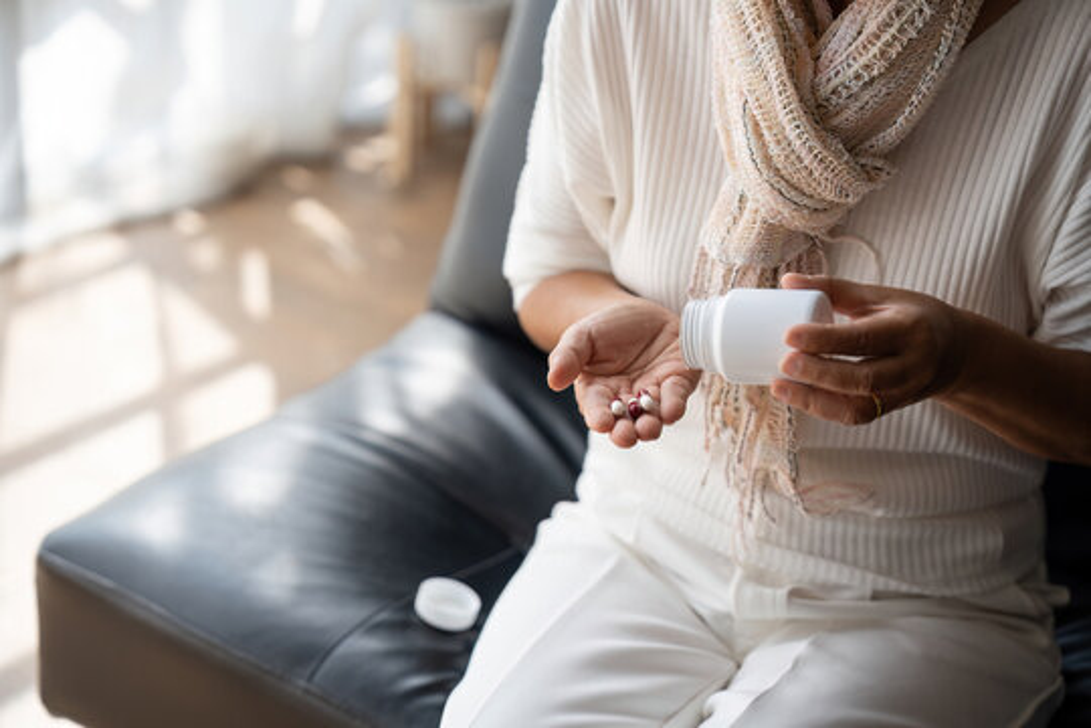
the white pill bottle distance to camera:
106.3 cm.
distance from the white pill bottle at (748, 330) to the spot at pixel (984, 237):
20.2 cm.
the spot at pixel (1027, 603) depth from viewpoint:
126.3 cm.
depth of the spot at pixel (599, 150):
130.1 cm.
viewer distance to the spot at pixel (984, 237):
117.0 cm.
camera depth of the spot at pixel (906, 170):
119.5 cm.
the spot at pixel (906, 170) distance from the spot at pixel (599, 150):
22.2 cm.
